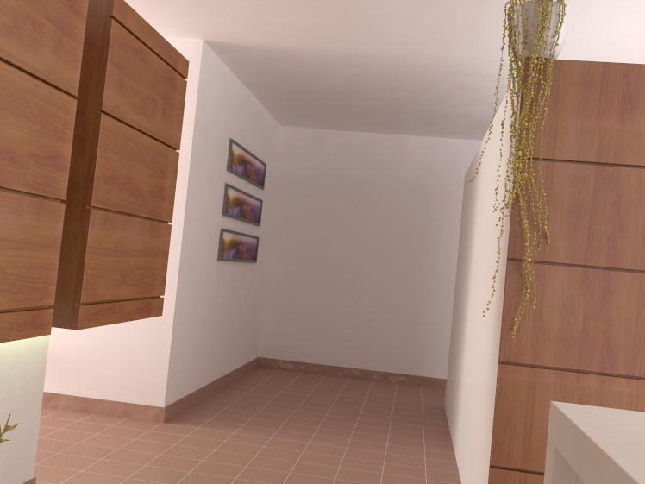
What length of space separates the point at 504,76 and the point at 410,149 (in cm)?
261

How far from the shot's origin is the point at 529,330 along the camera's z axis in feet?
9.78

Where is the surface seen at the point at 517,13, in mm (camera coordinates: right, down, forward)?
(766, -897, 3002)

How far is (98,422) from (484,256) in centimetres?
256

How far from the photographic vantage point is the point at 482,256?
4.15 meters

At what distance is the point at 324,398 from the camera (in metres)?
6.42

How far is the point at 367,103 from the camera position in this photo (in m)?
6.47

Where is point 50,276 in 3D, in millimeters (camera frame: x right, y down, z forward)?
(-862, 109, 2405)

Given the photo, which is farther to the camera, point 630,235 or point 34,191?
point 630,235

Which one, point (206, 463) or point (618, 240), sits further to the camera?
point (206, 463)

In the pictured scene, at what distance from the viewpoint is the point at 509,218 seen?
307 cm

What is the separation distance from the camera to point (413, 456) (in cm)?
470

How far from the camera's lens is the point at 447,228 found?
25.3 feet

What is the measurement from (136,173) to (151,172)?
0.54 ft

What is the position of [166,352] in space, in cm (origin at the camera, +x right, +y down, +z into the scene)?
(-100, 71, 491)

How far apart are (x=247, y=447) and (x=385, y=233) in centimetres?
368

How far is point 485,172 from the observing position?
14.5ft

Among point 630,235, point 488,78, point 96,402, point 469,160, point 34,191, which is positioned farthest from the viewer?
point 469,160

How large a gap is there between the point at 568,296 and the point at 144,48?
6.29ft

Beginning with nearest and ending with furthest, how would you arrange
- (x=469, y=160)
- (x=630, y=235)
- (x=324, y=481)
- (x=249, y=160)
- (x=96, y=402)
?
1. (x=630, y=235)
2. (x=324, y=481)
3. (x=96, y=402)
4. (x=249, y=160)
5. (x=469, y=160)

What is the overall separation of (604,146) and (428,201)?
476cm

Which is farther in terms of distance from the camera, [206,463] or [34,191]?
[206,463]

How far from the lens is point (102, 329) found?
4976mm
